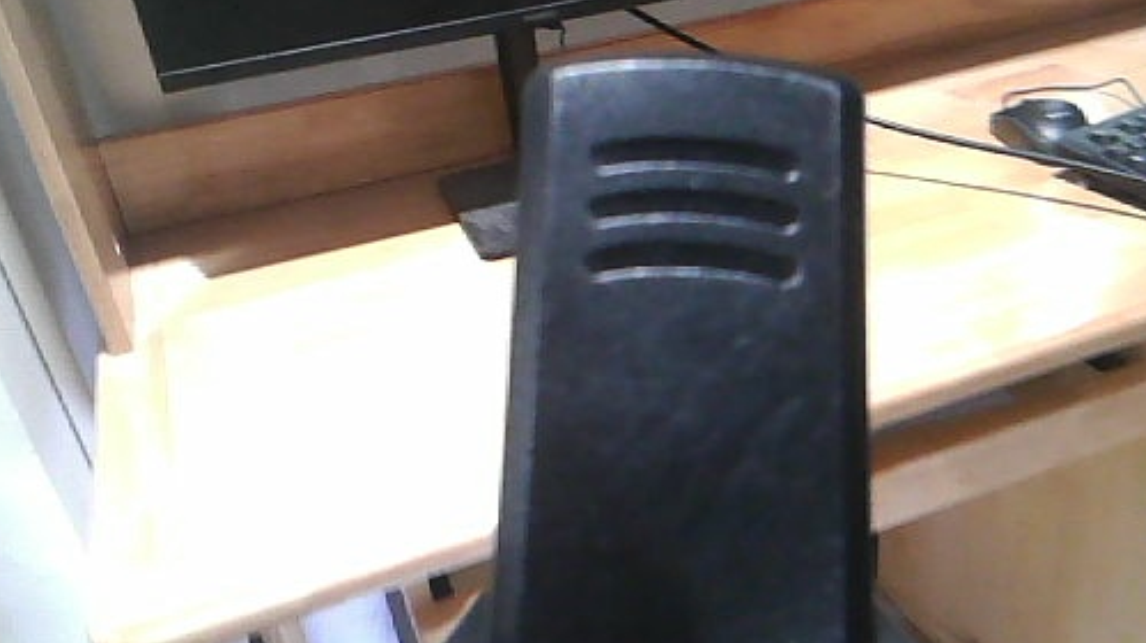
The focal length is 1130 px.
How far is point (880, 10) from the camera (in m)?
1.165
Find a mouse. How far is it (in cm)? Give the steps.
Position in the image: (1032, 122)
Edges: (990, 126), (1085, 126)
Span in the image = 1085 − 990 = 95 px
Physical span ≈ 7.9 cm
Distance = focal length × physical span / span in the image = 1130 × 7.9 / 95 = 94.0 cm
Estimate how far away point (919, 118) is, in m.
1.051
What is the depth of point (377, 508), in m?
0.614
